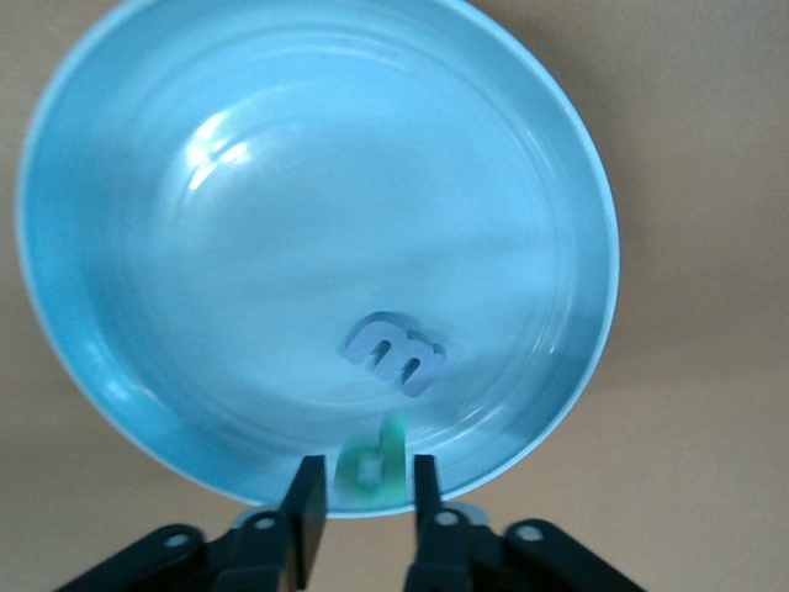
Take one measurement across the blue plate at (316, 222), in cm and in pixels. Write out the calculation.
Actual size ≈ 19.2 cm
Edge pixels: (22, 258), (617, 258)
Size in pixels = 617 − 22 = 595 px
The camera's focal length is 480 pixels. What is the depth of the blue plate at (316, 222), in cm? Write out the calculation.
Depth = focal length × actual size ÷ size in pixels = 480 × 19.2 ÷ 595 = 15.5 cm
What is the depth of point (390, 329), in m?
0.18
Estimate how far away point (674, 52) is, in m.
0.15
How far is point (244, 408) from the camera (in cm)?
20.0
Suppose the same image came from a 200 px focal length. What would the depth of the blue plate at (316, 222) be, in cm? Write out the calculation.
Depth = focal length × actual size ÷ size in pixels = 200 × 19.2 ÷ 595 = 6.5 cm
